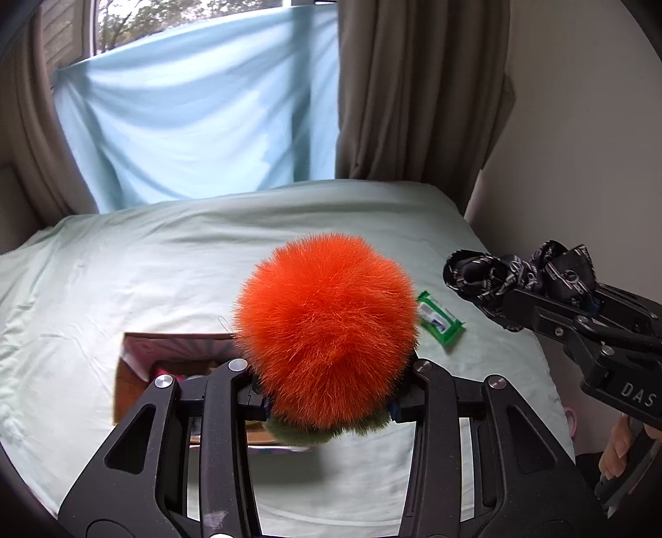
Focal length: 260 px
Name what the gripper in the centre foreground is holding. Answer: A fluffy orange ball
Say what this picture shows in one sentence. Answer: A black gripper holds a fluffy orange ball above a bed with a pale sheet, while another gripper on the right holds a dark patterned bundle.
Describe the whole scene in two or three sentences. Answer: A bed covered with a pale green sheet stands by a window that is partly covered with light blue fabric and flanked by brown-grey curtains. An open box and a small green packet lie on the bed. In the foreground a black gripper holds a fluffy orange ball, and a second gripper at the right holds a dark bundle with a pale pattern, with part of a person's hand visible below it.
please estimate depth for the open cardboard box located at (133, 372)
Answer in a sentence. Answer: I'd estimate 30.7cm.
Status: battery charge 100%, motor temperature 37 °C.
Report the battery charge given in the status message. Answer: The battery charge is 100%.
